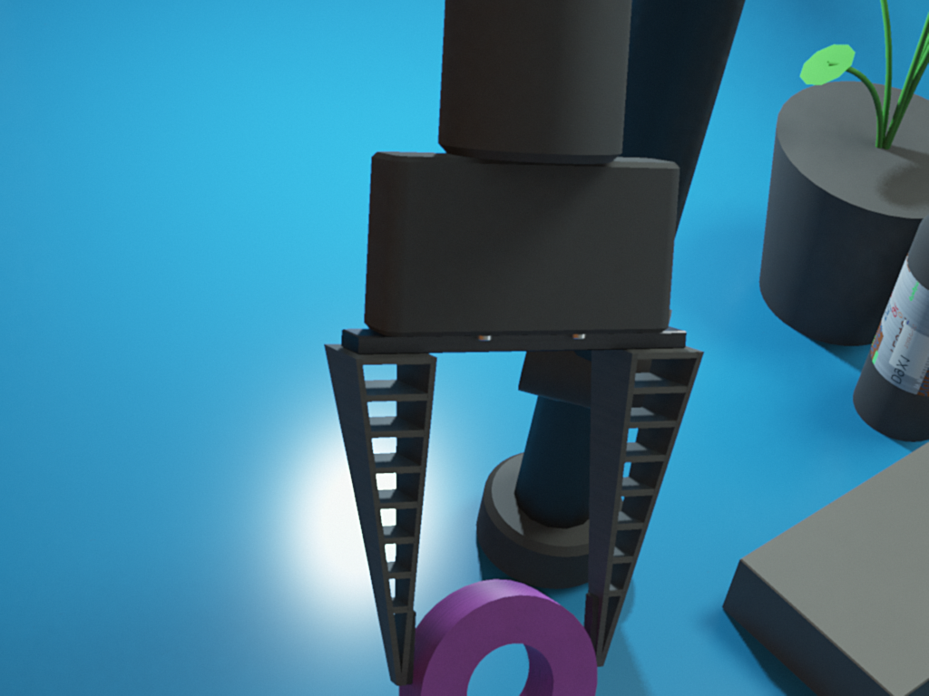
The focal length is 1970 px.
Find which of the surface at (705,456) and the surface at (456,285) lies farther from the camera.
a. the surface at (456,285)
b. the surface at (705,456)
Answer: b.
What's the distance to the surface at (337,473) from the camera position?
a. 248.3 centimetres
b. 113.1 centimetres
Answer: b.
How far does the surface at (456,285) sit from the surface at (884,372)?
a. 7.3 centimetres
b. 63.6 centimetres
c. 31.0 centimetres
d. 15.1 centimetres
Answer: b.
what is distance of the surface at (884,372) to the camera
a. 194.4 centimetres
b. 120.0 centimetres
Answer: b.
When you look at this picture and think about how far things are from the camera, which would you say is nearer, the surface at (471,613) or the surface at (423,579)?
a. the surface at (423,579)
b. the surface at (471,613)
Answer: b.
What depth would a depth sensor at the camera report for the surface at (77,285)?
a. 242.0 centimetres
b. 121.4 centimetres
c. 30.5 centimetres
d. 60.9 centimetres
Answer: b.
